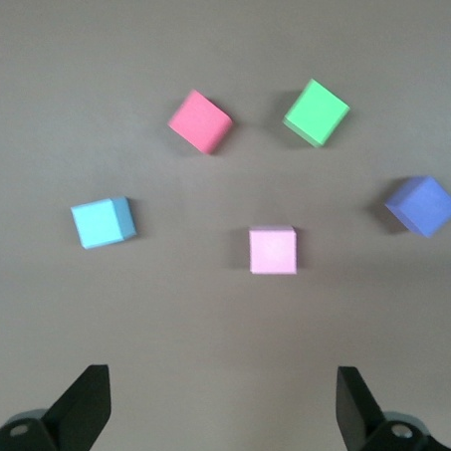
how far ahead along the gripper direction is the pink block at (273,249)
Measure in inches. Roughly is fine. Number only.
15
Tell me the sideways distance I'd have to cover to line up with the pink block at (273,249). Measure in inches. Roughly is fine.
2 right
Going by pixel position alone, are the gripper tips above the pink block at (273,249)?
no
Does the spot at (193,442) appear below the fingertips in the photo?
yes
